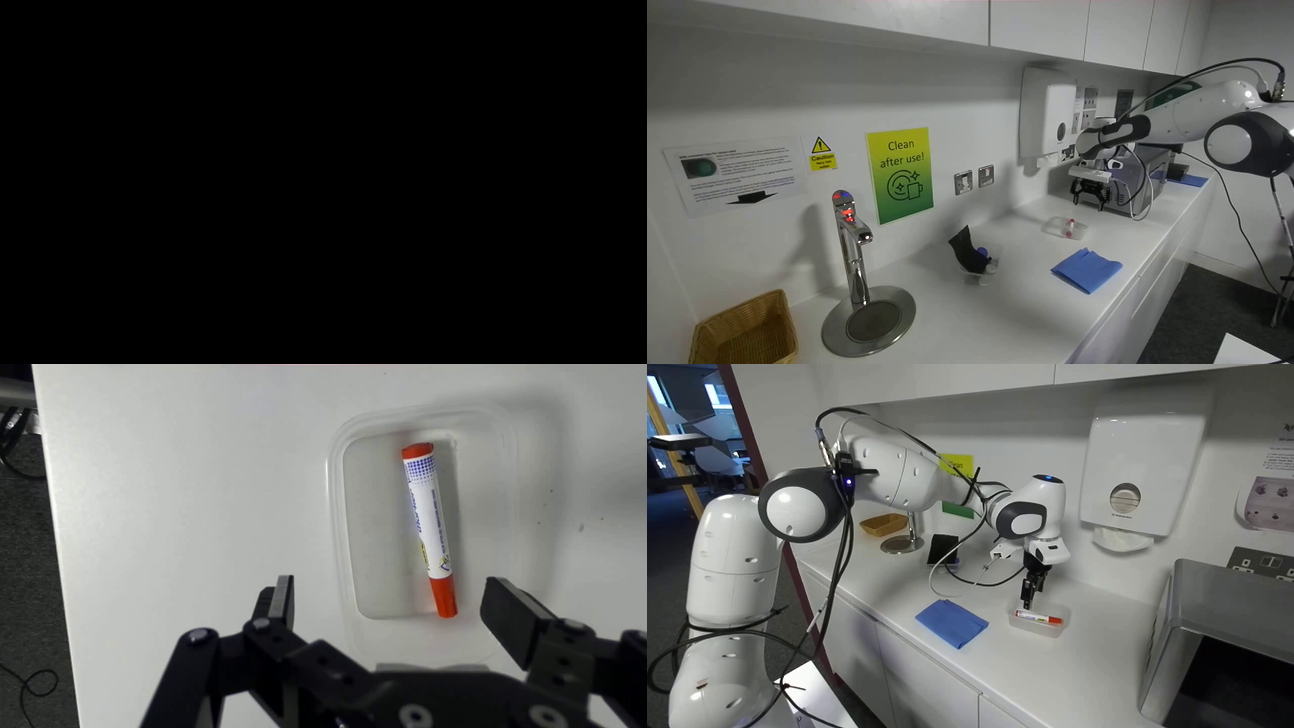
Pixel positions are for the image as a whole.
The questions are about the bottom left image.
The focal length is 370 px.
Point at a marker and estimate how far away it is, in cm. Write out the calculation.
Position in the image: (430, 528)
Edges: (418, 532), (445, 529)
Span in pixels = √((445 − 418)² + (532 − 529)²) = 27 px
Physical span ≈ 1.9 cm
Distance from the camera = focal length × physical span / span in pixels = 370 × 1.9 / 27 = 26.0 cm
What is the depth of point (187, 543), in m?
0.27
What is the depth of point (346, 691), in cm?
8.4
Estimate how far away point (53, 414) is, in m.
0.24
